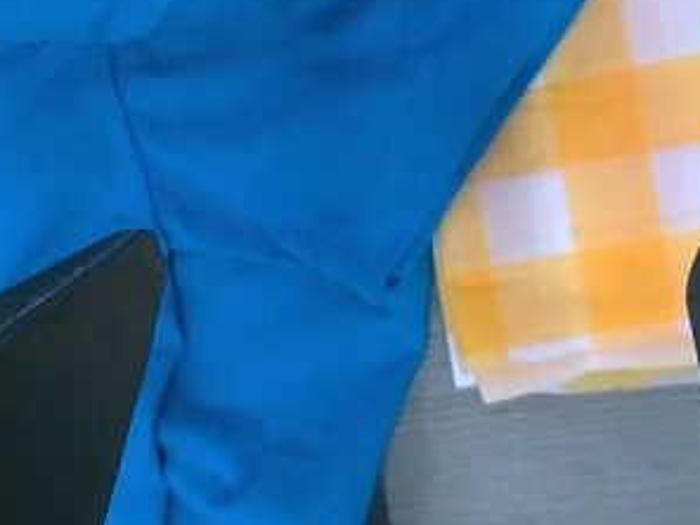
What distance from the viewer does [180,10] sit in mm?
286

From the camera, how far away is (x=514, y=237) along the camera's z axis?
277 millimetres

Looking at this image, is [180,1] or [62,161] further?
[62,161]

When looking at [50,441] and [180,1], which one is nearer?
[50,441]

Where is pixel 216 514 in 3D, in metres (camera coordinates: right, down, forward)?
(-0.042, 0.081, 0.316)

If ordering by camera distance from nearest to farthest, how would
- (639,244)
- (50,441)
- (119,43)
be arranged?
(50,441) → (639,244) → (119,43)

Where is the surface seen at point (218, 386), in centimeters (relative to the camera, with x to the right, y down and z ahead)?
(-4.2, 3.9, 31.0)

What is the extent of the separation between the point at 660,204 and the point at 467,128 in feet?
0.202

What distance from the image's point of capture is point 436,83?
0.270 m

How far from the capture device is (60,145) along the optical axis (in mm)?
307

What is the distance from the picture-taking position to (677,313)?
27.1 centimetres

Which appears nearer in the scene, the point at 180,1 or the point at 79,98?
the point at 180,1

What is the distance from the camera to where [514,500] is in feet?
0.980

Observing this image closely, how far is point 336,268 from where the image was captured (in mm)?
292

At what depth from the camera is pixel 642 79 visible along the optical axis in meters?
0.263

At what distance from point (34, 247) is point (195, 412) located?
0.247 ft

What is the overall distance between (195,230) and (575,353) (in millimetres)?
125

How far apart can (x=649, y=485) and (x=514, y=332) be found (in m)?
0.065

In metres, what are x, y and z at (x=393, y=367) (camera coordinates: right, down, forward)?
(0.014, 0.032, 0.295)

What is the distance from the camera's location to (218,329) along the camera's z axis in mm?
308

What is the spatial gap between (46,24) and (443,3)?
0.117 m

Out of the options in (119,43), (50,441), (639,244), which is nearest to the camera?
(50,441)

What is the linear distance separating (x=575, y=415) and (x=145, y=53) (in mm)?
176
